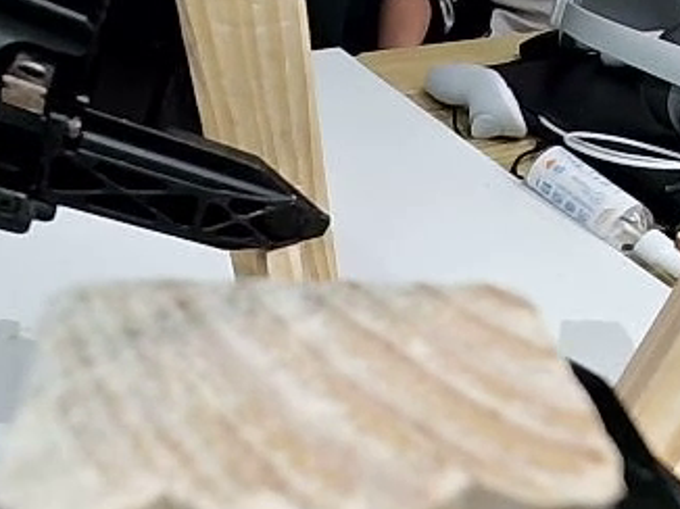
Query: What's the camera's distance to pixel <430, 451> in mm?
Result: 54 mm.
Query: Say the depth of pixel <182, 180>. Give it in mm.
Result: 156 mm.
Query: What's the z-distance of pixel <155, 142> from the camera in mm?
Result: 158 mm.
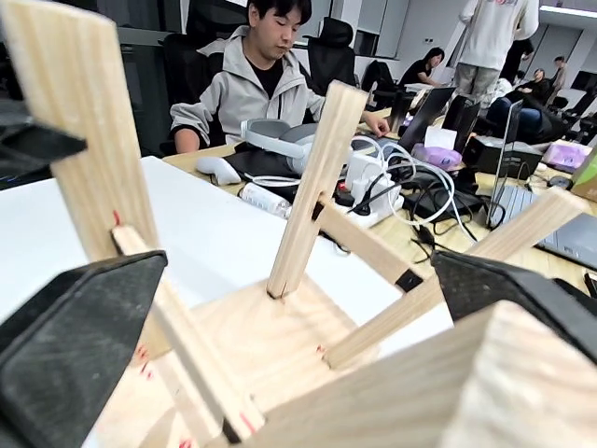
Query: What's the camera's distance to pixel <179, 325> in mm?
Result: 133 mm.
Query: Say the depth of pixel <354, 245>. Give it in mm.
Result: 256 mm.
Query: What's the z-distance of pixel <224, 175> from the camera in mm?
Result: 626 mm.
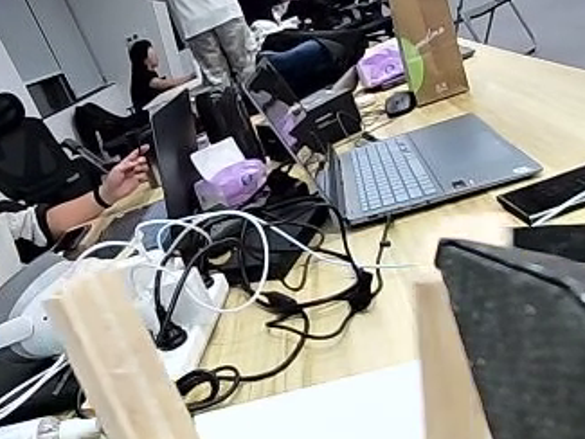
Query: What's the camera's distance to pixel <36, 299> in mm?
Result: 627 mm.
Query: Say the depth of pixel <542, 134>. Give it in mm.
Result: 846 mm.
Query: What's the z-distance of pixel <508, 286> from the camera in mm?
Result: 83 mm.
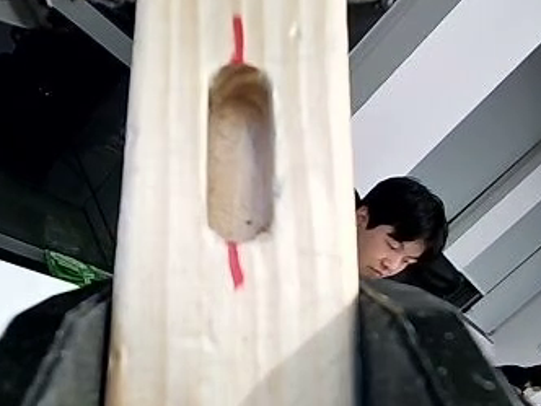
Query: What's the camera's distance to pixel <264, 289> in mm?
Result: 80 mm.
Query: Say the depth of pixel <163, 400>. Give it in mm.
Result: 72 mm.
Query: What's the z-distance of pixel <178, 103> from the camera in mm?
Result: 90 mm.
